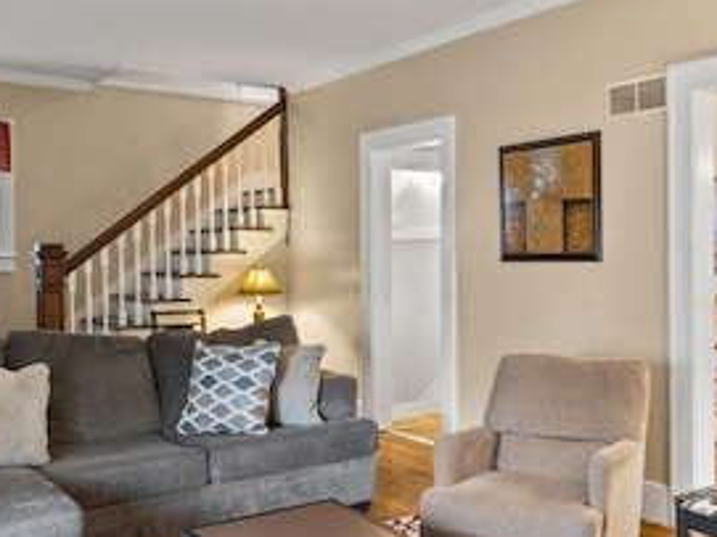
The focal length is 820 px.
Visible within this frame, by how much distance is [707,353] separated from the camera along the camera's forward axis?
3.54 m

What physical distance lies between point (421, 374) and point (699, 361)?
320 cm

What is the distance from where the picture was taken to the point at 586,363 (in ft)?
10.8

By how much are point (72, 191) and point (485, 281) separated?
358 centimetres

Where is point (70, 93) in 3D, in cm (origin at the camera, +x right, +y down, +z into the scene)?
(-217, -135, 667)

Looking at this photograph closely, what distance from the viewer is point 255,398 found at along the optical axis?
3.97 meters

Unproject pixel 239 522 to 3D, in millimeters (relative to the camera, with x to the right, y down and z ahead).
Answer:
(-364, 812, 2739)

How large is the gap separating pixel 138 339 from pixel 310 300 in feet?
7.74

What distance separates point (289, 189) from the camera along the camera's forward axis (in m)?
6.72

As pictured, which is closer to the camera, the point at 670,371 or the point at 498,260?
the point at 670,371

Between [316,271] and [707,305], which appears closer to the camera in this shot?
[707,305]

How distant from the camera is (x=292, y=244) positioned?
6785mm

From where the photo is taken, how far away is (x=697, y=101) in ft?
11.4

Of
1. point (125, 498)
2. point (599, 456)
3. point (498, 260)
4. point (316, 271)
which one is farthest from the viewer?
point (316, 271)

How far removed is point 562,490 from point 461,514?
1.25ft

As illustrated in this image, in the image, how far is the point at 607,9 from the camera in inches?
153

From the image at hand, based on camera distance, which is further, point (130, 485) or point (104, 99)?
point (104, 99)

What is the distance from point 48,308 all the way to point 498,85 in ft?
10.9

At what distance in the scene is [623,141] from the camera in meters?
3.86

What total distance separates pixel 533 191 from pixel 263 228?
293cm

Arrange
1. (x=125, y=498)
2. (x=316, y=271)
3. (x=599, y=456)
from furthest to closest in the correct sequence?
(x=316, y=271), (x=125, y=498), (x=599, y=456)

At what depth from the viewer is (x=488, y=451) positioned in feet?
11.0

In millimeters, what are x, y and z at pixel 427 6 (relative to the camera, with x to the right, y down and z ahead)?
(400, -1468, 4535)
